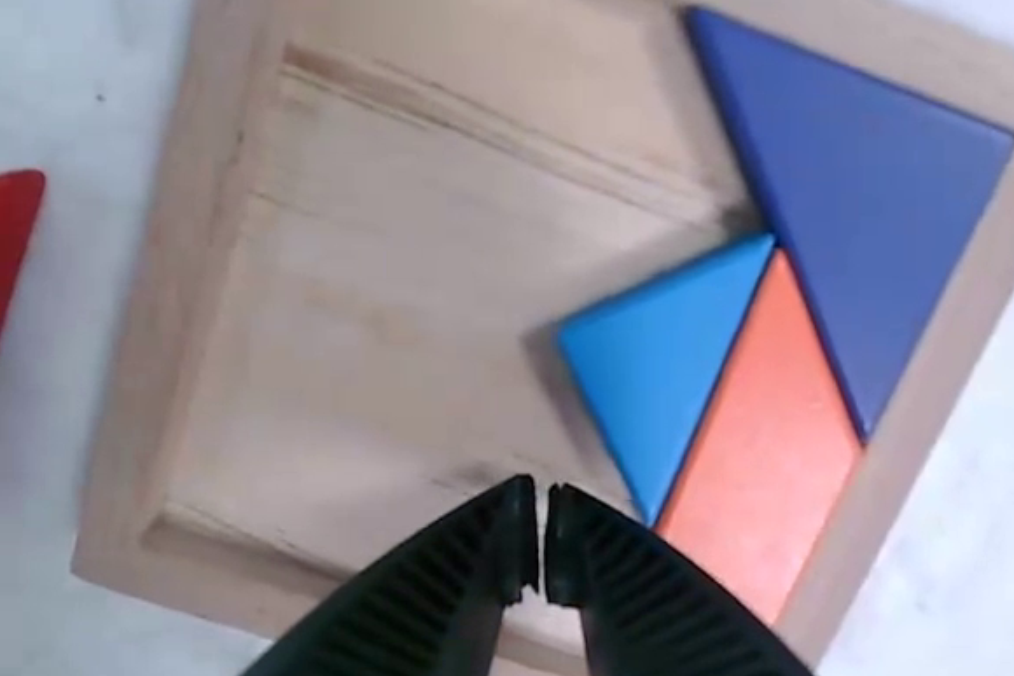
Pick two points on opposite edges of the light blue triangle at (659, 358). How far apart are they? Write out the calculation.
Real size: about 2.3 cm
Edge pixels: (567, 319), (714, 382)
Size in pixels = sqrt((714 - 567)^2 + (382 - 319)^2) = 160 px
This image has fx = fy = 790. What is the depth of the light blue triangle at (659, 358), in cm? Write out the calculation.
Distance = focal length * real size / size in pixels = 790 * 2.3 / 160 = 11.4 cm
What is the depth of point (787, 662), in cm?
8.7
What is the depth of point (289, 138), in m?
0.114
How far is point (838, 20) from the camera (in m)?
0.103
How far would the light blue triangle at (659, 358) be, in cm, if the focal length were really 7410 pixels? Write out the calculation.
Distance = focal length * real size / size in pixels = 7410 * 2.3 / 160 = 106.5 cm
